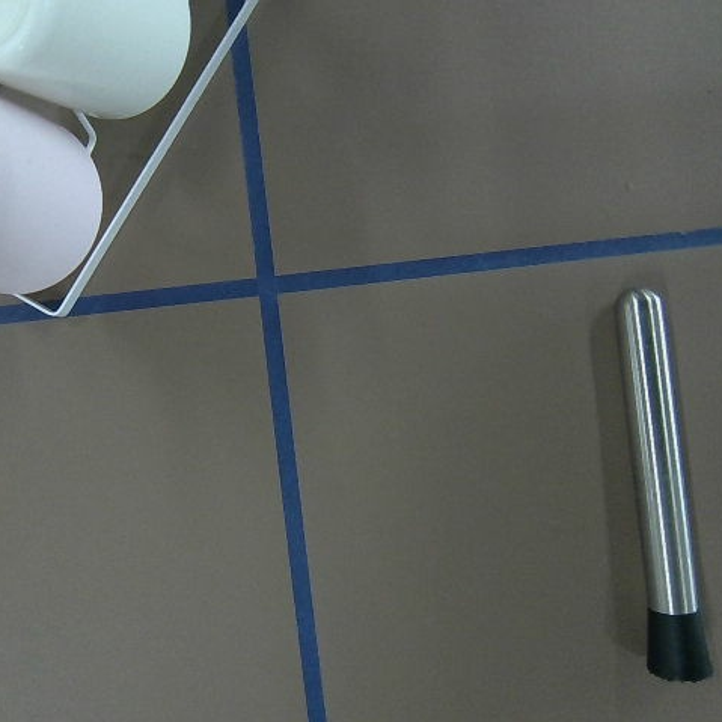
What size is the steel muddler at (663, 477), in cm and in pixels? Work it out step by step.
Real size ≈ 21.5 cm
Endpoints: (647, 290), (681, 680)
Size in pixels = √((681 − 647)² + (680 − 290)²) = 391 px
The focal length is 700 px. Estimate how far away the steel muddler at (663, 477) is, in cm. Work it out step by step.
Depth = focal length × real size ÷ size in pixels = 700 × 21.5 ÷ 391 = 38.5 cm
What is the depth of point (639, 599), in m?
0.40
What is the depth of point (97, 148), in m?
0.38
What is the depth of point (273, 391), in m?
0.39
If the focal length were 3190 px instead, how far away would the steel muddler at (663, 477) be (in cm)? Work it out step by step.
Depth = focal length × real size ÷ size in pixels = 3190 × 21.5 ÷ 391 = 175.4 cm
